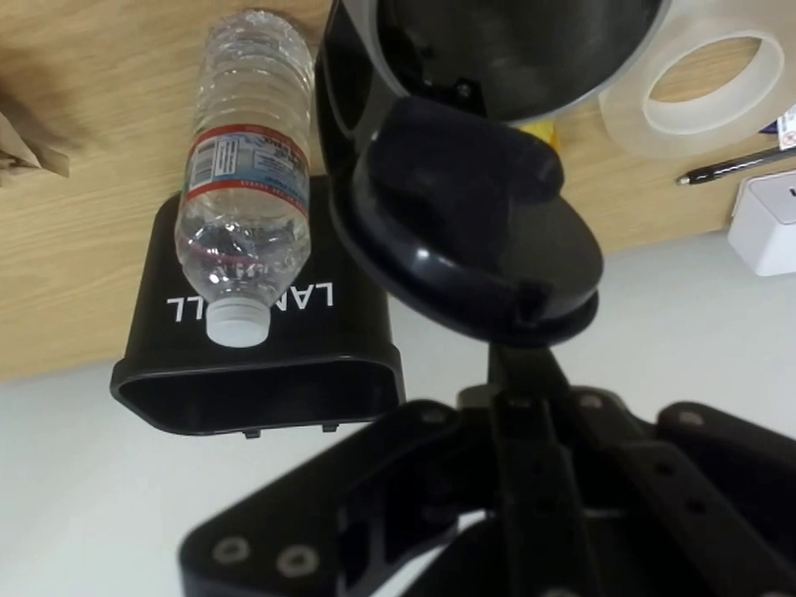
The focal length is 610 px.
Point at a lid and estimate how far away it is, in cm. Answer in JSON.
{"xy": [238, 316], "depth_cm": 27.9}
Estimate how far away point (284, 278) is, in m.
0.299
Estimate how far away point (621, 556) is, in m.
0.087
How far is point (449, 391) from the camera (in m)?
0.650
